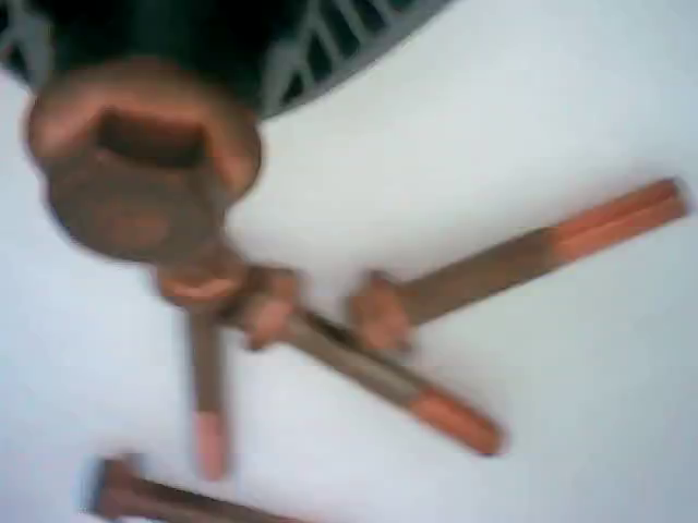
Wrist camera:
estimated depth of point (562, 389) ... 17.7 centimeters
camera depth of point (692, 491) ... 17.9 centimeters
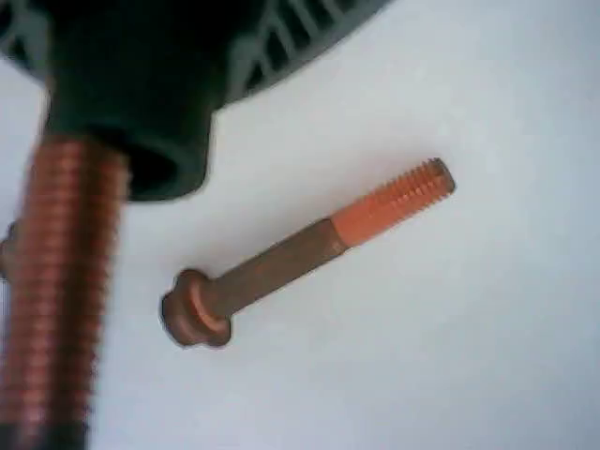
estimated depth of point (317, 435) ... 18.4 centimeters
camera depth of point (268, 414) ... 18.7 centimeters
